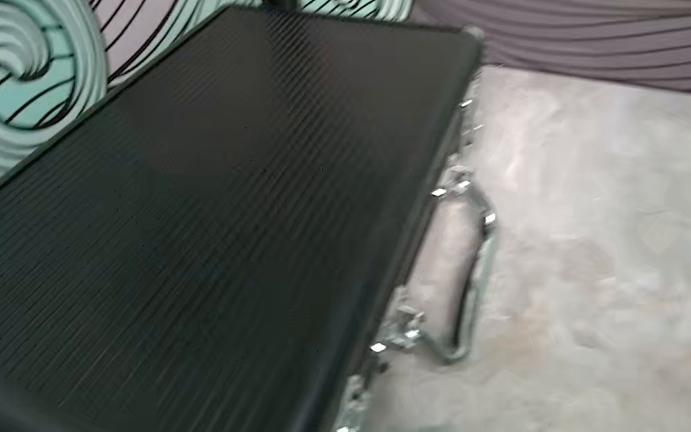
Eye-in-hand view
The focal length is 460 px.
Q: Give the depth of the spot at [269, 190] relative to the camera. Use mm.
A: Roughly 209mm.
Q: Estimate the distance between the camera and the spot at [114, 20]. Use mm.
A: Roughly 303mm.
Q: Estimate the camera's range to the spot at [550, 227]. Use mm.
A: Roughly 264mm.
